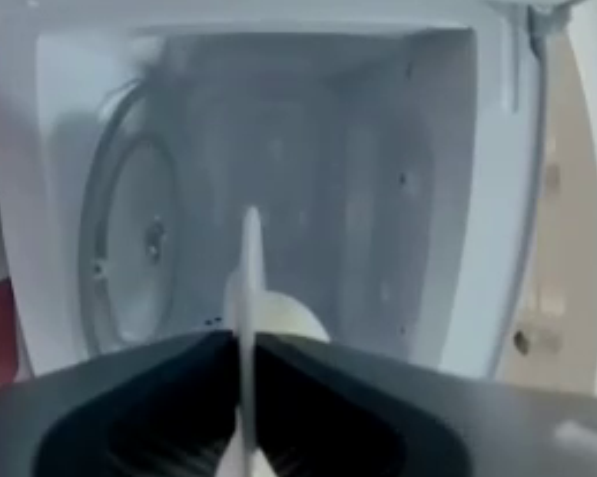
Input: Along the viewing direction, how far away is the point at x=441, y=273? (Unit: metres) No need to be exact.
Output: 0.17 m
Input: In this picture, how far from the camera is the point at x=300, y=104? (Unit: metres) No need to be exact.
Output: 0.37 m
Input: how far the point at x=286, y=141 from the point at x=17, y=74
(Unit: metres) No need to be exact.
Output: 0.31 m
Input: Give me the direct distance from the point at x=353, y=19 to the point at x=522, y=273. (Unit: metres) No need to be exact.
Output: 0.14 m
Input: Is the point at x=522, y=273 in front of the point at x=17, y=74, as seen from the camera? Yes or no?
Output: no
